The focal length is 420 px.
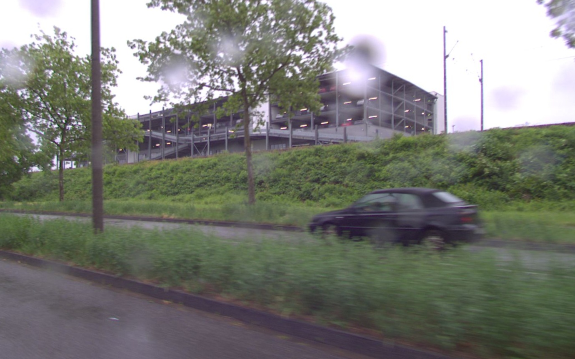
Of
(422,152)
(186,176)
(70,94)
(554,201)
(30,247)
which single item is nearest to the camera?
(30,247)

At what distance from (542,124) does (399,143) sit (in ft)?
30.8

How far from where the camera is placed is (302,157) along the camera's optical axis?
128 ft

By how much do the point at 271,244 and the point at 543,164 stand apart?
19.0 meters

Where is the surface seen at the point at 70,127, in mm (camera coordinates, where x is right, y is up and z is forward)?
(-14892, 3463, 27292)

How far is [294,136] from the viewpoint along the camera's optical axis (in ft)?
233

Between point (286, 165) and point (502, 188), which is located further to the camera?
point (286, 165)

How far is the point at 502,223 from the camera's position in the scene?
328 inches

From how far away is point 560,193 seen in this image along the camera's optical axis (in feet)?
74.7

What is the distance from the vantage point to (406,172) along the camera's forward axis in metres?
30.2

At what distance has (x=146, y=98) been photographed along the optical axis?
60.0ft

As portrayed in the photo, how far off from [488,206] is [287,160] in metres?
31.5

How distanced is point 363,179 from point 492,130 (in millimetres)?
9191

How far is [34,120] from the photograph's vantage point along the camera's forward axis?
25.4 m

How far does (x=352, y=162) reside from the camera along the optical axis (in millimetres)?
34033

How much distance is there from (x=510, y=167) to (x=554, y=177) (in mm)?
2330

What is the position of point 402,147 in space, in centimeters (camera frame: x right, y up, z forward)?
(879, 239, 3325)

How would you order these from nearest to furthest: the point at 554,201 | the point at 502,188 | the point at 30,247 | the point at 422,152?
the point at 30,247 → the point at 554,201 → the point at 502,188 → the point at 422,152

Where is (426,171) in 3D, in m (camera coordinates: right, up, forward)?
(9.23, 0.51, 28.95)

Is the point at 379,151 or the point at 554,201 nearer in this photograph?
the point at 554,201

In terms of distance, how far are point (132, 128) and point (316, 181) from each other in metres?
15.2

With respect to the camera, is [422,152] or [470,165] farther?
[422,152]

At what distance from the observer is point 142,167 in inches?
2195
